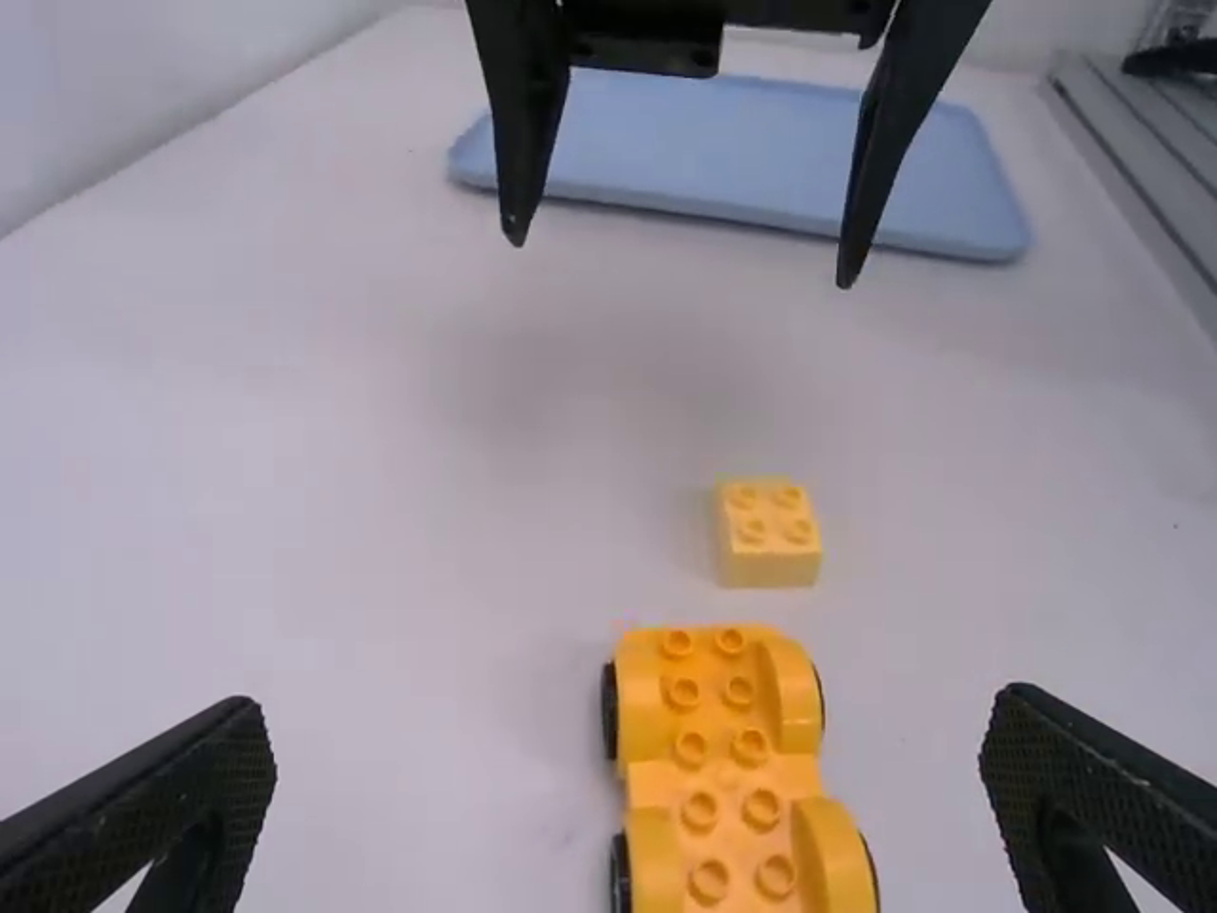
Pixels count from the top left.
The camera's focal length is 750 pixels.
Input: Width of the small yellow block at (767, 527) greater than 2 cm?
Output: yes
